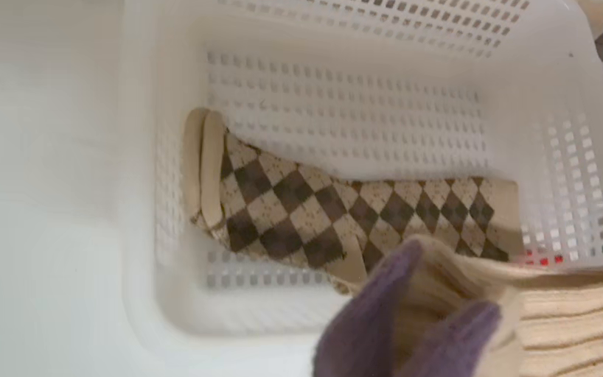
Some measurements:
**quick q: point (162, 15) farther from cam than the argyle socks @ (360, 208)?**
no

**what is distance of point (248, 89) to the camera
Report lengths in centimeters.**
39 cm

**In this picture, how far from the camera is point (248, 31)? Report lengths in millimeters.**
394 mm

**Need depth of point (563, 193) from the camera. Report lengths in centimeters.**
37 cm

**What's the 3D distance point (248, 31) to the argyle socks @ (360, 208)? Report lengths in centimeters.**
15 cm

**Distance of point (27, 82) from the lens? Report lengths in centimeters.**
36 cm

